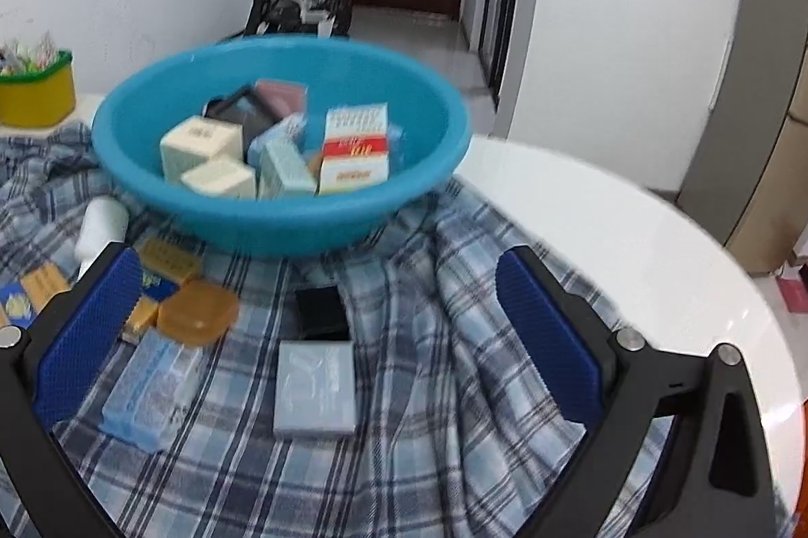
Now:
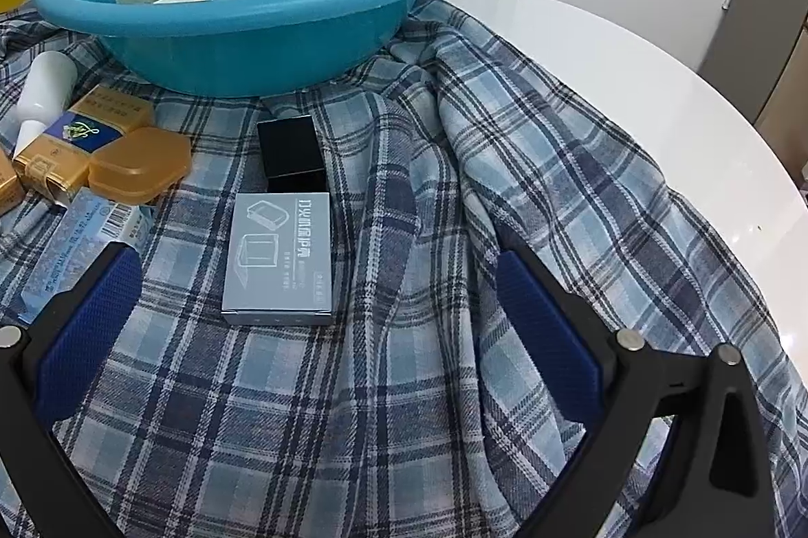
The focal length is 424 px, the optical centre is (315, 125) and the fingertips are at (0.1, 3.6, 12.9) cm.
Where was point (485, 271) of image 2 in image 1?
[466, 400]
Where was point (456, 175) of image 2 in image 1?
[448, 328]
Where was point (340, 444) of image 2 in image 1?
[364, 517]
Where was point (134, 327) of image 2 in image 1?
[197, 437]
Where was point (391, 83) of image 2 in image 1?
[398, 250]
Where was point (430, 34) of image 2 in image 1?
[431, 202]
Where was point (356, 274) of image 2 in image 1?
[374, 404]
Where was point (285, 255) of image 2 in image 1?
[320, 390]
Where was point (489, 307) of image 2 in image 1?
[469, 423]
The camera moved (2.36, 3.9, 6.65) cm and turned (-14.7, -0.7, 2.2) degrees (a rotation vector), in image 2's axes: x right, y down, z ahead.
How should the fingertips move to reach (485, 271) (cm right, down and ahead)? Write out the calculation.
In image 1: (466, 400)
Lens distortion: too large to triangulate
Depth ≈ 16.2 cm
Right of the camera ≈ 7.2 cm
Down from the camera ≈ 6.2 cm
Offset = (right, down, depth) − fingertips = (7.2, 6.2, 16.2) − (0.1, 3.6, 12.9) = (7.1, 2.6, 3.3) cm
Is that point where the fingertips would close? no
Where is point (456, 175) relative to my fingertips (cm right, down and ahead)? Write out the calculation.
In image 1: (448, 328)
Lens distortion: too large to triangulate
Depth ≈ 21.5 cm
Right of the camera ≈ 7.4 cm
Down from the camera ≈ 2.6 cm
Offset = (right, down, depth) − fingertips = (7.4, 2.6, 21.5) − (0.1, 3.6, 12.9) = (7.3, -1.0, 8.6) cm
Is that point where the fingertips would close? no
